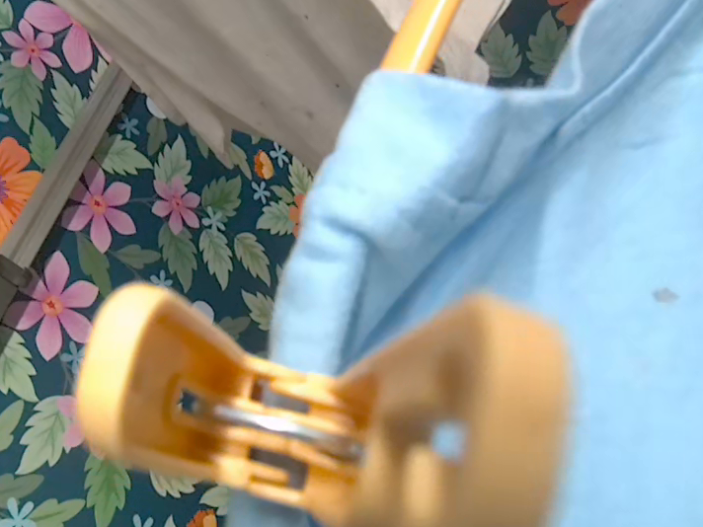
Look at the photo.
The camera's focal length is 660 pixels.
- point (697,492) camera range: 104 millimetres
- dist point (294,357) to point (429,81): 48 millimetres
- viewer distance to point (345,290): 98 millimetres
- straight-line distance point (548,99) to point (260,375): 71 millimetres
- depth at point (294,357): 96 millimetres
